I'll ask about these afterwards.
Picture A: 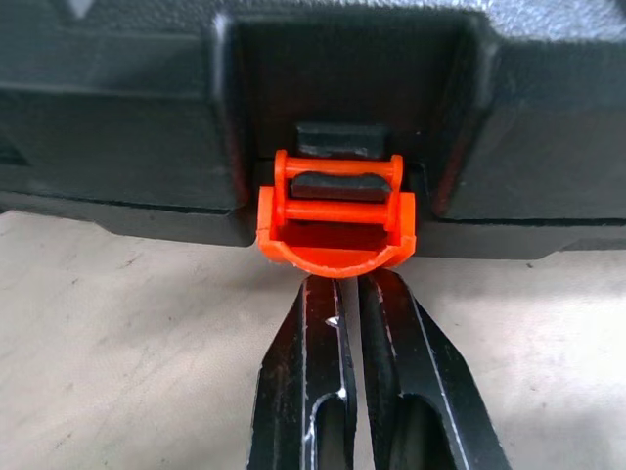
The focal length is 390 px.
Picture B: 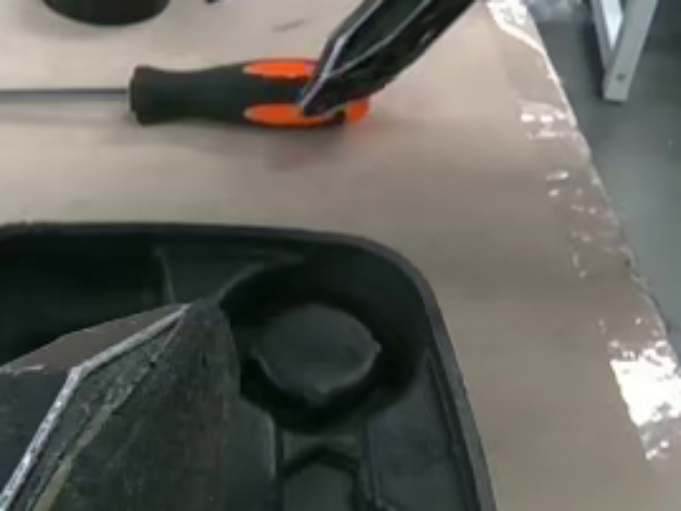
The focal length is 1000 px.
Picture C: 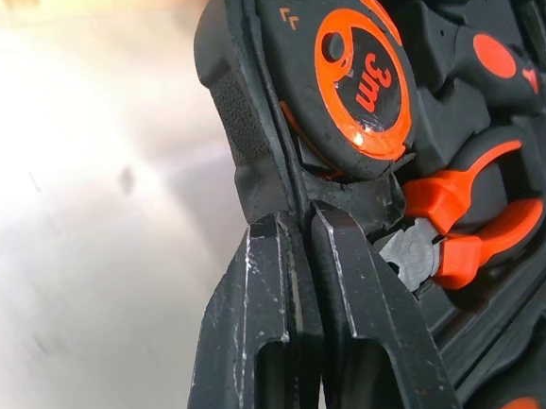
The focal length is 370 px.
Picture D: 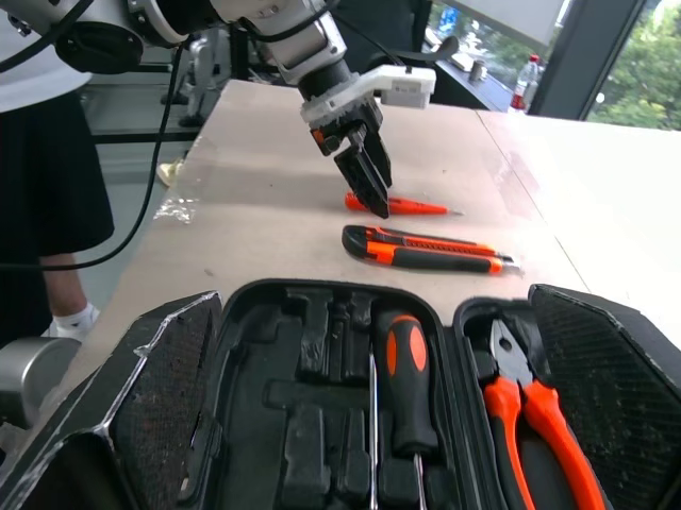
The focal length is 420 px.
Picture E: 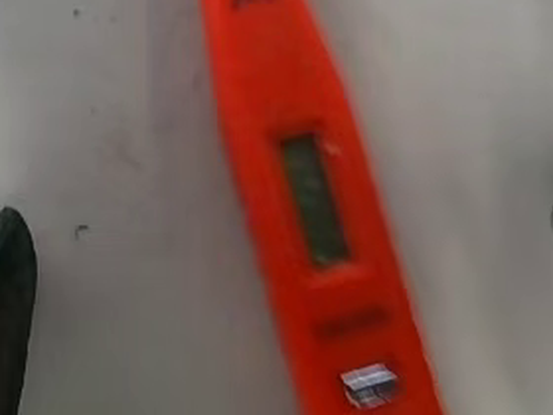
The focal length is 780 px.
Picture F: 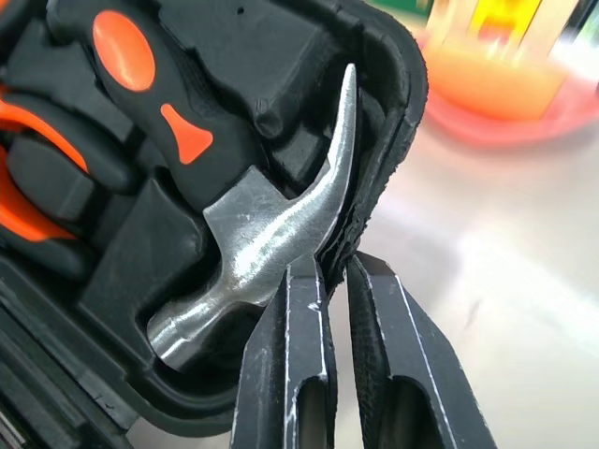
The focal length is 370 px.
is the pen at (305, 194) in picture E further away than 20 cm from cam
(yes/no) no
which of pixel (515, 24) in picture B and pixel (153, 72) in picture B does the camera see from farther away pixel (515, 24) in picture B
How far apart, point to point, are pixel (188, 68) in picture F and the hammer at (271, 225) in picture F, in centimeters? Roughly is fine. about 6 cm
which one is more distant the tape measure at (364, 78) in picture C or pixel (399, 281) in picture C the tape measure at (364, 78) in picture C
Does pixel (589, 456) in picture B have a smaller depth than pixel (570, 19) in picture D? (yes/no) yes
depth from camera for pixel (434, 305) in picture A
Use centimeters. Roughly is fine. about 10 cm
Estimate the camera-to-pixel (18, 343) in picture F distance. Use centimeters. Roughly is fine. about 13 cm
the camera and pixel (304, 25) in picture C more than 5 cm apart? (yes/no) yes
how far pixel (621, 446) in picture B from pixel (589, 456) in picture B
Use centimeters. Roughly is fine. about 1 cm
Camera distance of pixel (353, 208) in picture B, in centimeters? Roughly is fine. about 33 cm
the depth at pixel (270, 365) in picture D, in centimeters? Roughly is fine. about 25 cm
